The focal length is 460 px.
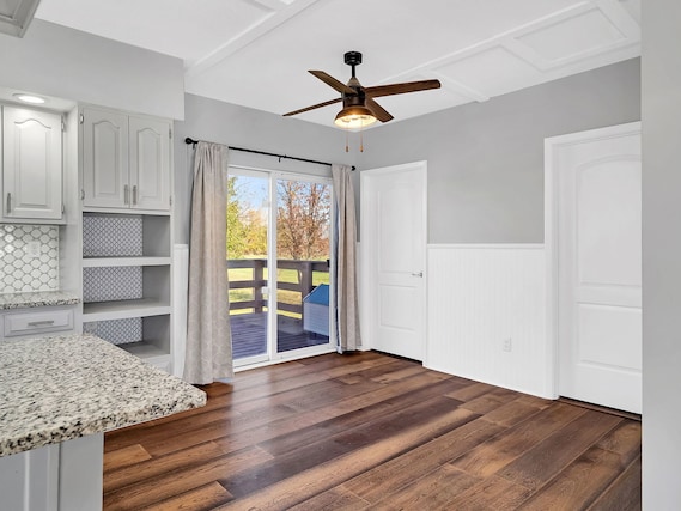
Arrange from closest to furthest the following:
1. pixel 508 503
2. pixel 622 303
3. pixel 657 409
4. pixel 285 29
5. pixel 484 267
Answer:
pixel 657 409 < pixel 508 503 < pixel 285 29 < pixel 622 303 < pixel 484 267

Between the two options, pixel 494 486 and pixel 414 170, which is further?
pixel 414 170

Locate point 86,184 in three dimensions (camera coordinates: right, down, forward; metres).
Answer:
(-1.76, -0.49, 3.11)

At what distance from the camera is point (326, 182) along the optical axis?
524cm

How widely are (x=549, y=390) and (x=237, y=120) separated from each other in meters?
3.71

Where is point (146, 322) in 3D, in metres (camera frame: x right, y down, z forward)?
(-1.65, 0.57, 3.83)

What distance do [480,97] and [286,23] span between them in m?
2.08

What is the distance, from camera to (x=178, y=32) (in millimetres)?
2981

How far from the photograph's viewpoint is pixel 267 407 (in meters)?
3.51

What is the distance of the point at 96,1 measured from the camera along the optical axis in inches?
103

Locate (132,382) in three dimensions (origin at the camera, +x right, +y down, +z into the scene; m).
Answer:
(-0.50, 0.30, 1.08)

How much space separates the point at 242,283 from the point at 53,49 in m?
2.44

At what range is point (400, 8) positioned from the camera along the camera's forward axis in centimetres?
266

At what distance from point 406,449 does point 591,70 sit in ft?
10.3

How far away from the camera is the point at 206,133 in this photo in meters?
4.19

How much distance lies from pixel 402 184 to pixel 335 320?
1723 mm

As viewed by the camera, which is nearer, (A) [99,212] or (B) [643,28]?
(B) [643,28]

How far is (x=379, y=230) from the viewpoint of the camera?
535 centimetres

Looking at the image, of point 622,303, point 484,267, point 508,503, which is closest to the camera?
point 508,503

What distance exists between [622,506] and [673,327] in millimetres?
1097

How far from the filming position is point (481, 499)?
2280mm

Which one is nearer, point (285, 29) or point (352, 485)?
point (352, 485)

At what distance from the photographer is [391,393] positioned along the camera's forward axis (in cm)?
390
